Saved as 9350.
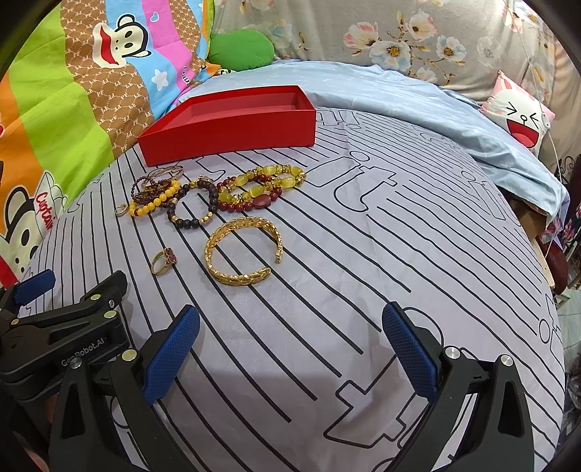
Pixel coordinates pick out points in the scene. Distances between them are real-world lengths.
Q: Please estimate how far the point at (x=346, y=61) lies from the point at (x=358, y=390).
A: 131.4 cm
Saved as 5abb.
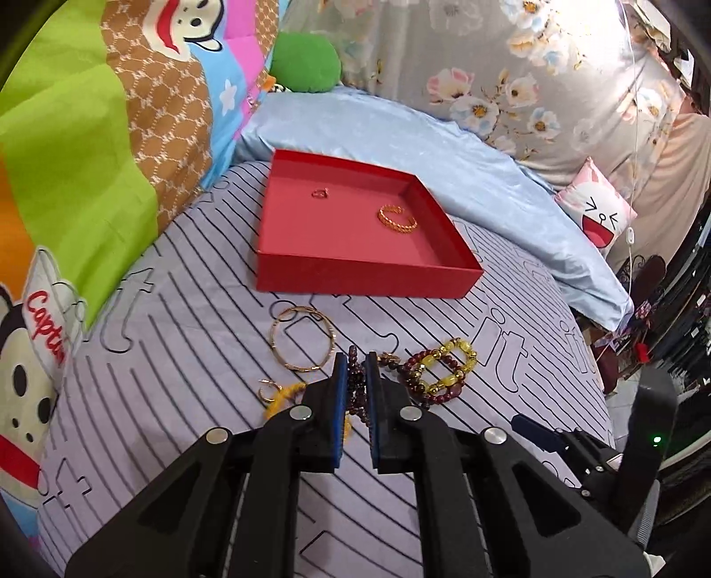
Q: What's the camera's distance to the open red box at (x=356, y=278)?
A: 25.5 cm
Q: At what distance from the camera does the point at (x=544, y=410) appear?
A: 24.3 cm
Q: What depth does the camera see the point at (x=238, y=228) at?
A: 29.2 cm
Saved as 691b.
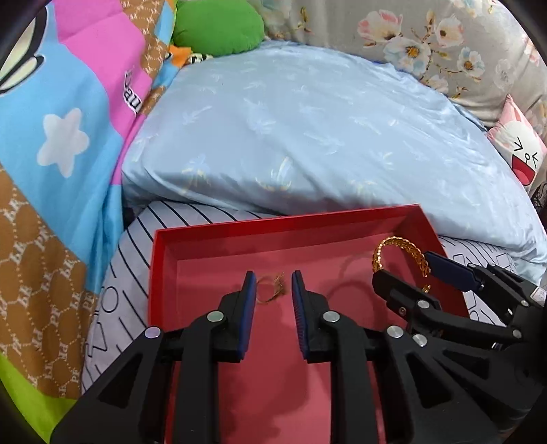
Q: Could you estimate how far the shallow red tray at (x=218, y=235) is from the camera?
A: 15.4 cm
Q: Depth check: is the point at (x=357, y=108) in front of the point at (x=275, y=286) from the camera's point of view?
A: No
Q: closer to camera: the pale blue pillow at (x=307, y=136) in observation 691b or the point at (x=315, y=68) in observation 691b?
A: The pale blue pillow at (x=307, y=136) in observation 691b
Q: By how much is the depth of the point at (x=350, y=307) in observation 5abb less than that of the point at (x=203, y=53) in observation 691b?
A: 18.9 cm
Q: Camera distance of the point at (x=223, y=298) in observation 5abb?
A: 22.8 cm
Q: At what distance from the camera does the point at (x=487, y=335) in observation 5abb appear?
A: 29.7 cm
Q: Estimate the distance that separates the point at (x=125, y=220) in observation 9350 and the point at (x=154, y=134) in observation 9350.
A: 12.2 cm
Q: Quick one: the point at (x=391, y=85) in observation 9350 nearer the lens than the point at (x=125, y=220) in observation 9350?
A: No
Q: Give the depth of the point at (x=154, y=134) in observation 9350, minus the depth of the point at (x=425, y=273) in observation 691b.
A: 8.6 cm
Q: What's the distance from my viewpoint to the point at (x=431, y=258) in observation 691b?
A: 13.6 cm
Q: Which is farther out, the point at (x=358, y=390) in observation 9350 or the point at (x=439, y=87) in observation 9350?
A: The point at (x=439, y=87) in observation 9350
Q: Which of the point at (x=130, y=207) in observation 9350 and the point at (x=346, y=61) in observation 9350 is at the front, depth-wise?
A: The point at (x=130, y=207) in observation 9350
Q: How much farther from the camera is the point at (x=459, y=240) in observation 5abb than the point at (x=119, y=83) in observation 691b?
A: 17.2 cm
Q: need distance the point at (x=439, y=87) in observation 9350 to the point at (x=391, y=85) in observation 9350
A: 52.1 cm
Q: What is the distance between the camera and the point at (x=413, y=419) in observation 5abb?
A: 7.2 cm
